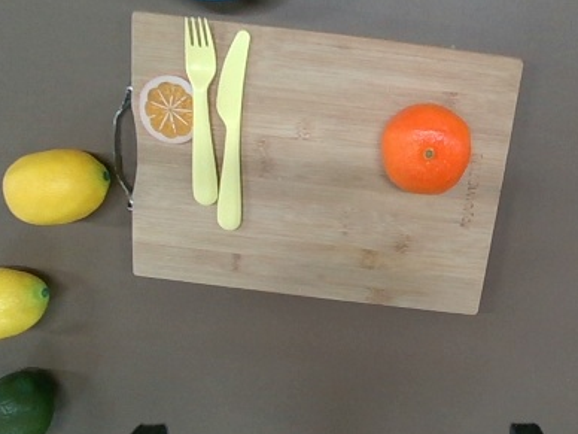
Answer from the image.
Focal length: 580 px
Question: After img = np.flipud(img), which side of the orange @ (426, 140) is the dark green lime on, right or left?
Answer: left

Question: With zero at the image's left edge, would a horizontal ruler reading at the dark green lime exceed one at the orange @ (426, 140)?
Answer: no

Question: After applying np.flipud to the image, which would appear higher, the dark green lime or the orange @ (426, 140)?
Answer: the dark green lime

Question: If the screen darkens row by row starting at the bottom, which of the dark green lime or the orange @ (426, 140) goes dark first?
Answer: the dark green lime

